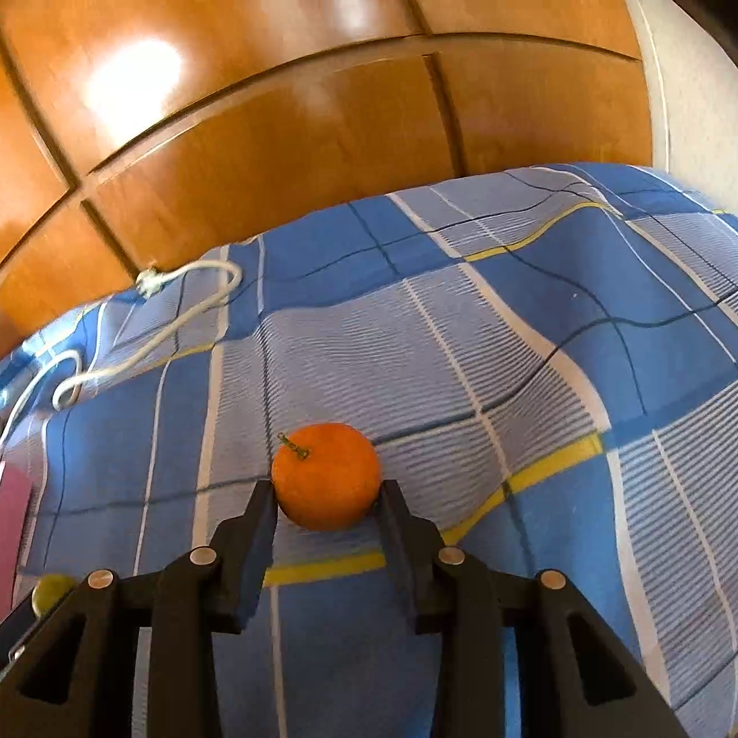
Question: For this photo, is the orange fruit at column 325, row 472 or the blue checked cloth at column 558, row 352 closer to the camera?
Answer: orange fruit

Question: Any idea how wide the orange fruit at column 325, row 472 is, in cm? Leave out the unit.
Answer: 3.5

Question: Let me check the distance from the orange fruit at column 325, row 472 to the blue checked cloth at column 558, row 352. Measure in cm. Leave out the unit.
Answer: 11.5

